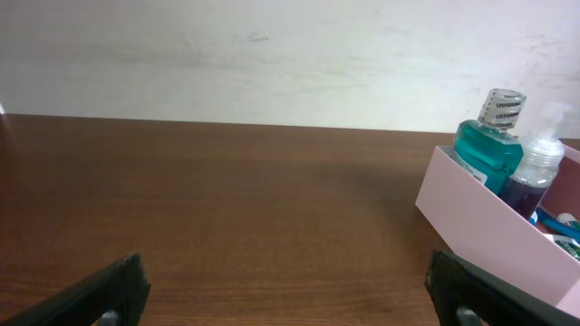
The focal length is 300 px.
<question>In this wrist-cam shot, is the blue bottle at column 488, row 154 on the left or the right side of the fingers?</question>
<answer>right</answer>
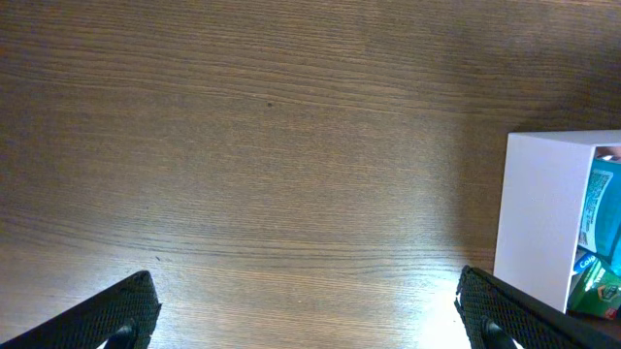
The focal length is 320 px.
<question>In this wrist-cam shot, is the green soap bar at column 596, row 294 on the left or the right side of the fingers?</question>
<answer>right</answer>
